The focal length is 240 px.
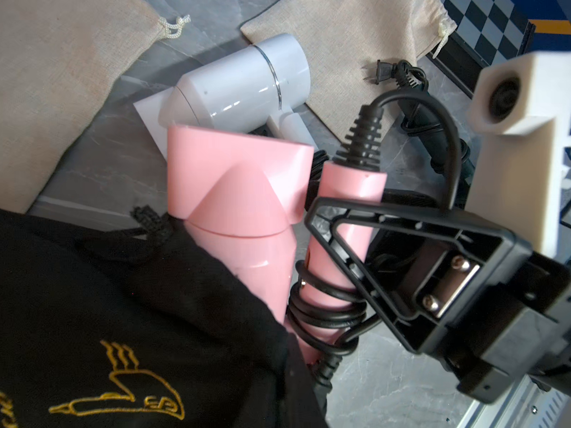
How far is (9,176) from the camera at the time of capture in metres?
0.197

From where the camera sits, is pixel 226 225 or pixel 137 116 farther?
pixel 137 116

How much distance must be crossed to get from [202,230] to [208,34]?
0.856 feet

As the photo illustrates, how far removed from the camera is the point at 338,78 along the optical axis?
0.312 metres

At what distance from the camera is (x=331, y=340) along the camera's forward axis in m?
0.133

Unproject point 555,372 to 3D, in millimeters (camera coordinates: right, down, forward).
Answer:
(139, 77, 128)

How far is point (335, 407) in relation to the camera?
261 millimetres

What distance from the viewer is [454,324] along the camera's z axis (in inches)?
4.34

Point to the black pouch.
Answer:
[94, 315]

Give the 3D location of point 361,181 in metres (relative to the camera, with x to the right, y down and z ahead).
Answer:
(0.035, -0.014, 0.112)

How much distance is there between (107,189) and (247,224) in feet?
0.619

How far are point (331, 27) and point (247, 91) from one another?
0.646 ft

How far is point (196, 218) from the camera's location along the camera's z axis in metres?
0.111

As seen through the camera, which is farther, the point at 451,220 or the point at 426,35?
the point at 426,35

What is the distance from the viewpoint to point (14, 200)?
0.197m

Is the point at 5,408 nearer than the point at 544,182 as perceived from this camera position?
No

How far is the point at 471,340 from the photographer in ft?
0.349

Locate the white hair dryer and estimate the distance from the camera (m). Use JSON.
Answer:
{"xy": [242, 85], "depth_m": 0.207}

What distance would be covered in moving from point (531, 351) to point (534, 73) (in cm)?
10.7

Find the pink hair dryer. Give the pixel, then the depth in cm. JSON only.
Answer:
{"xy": [238, 185], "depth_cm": 10.8}
